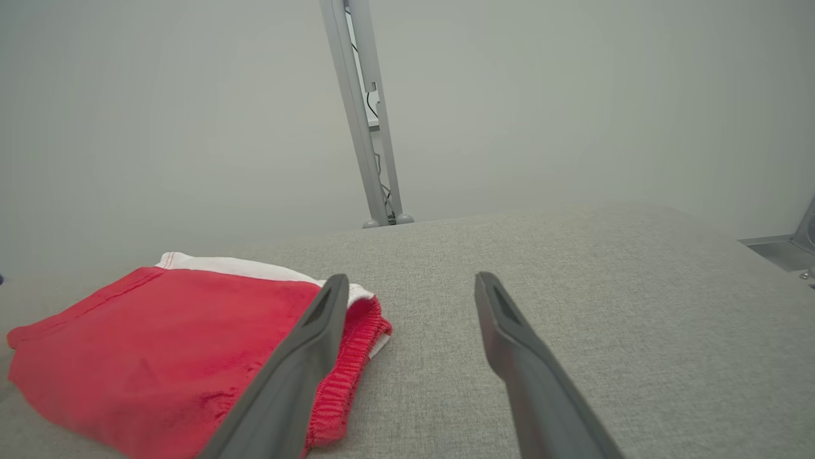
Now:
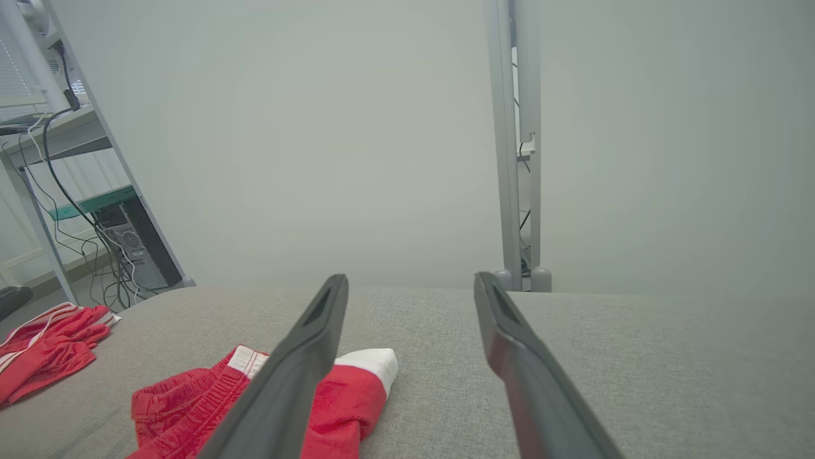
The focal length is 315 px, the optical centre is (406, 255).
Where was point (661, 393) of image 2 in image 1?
[452, 274]
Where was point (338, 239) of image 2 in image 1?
[193, 209]
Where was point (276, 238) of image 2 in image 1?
[116, 217]
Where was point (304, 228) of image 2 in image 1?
[148, 201]
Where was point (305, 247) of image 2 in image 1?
[155, 223]
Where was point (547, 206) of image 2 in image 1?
[399, 156]
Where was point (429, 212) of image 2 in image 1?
[289, 170]
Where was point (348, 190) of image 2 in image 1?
[194, 152]
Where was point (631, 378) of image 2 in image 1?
[434, 269]
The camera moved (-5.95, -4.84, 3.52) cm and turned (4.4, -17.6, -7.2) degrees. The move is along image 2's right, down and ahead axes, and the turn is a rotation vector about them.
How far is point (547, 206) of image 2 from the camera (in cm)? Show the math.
Same point in image 1: (399, 156)
Lens distortion: small
With the camera's turn undone = (399, 156) rotated by (-4.4, 17.6, 7.2) degrees = (509, 184)
Disparity in x = 509 − 547 = -38 px
Pixels from centre = 509 − 406 = 103 px
Depth = (focal length × move right − pixels from centre × move ahead) / disparity = (315 × (-5.95) − 103 × 3.52) / (-38) = (-1874.25 − 362.56) / (-38) = -2236.81 / (-38) = 58.9 cm
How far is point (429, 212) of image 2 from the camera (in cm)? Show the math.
Same point in image 1: (289, 170)
Lens distortion: small
With the camera's turn undone = (289, 170) rotated by (-4.4, 17.6, 7.2) degrees = (401, 193)
Disparity in x = 401 − 429 = -28 px
Pixels from centre = 401 − 406 = -5 px
Depth = (focal length × move right − pixels from centre × move ahead) / disparity = (315 × (-5.95) − (-5) × 3.52) / (-28) = (-1874.25 − (-17.6)) / (-28) = -1856.65 / (-28) = 66.3 cm
